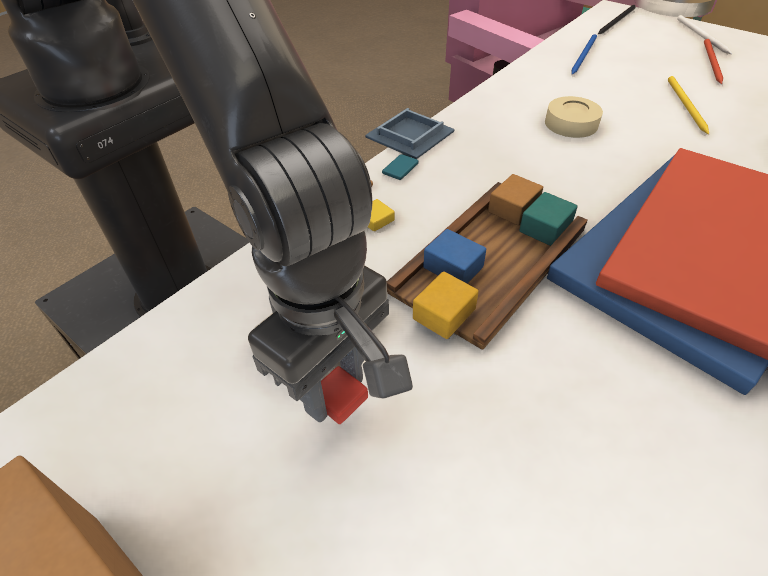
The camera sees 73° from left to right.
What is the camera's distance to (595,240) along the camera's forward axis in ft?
2.175

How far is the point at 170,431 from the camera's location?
51.9 cm

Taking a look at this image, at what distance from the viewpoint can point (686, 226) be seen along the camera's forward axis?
64.5 centimetres

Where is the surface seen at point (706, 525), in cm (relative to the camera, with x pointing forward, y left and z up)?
(45.0, -27.9, -20.6)

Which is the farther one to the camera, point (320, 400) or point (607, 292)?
point (607, 292)

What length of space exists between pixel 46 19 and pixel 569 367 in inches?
32.16

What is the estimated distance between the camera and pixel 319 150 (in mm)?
294

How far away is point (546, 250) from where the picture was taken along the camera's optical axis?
2.211ft

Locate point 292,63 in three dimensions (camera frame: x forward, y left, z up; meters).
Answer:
(0.299, 0.053, 0.129)

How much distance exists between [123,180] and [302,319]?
28.37 inches

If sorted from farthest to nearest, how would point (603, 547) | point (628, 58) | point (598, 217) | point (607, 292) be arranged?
point (628, 58) > point (598, 217) > point (607, 292) > point (603, 547)

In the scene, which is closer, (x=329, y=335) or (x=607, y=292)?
(x=329, y=335)

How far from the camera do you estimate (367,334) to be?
0.350 metres

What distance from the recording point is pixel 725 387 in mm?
542

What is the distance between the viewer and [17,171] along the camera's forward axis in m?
2.122

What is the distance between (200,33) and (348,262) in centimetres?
15.7

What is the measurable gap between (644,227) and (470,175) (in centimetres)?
26.8

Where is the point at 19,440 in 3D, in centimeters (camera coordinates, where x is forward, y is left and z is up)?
(51.5, 36.2, -15.1)

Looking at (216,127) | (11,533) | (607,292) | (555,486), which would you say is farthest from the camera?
(607,292)

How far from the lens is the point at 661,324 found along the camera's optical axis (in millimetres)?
569

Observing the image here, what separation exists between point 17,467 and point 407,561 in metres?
0.302

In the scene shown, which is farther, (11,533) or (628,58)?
(628,58)

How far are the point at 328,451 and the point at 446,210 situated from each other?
0.393 metres
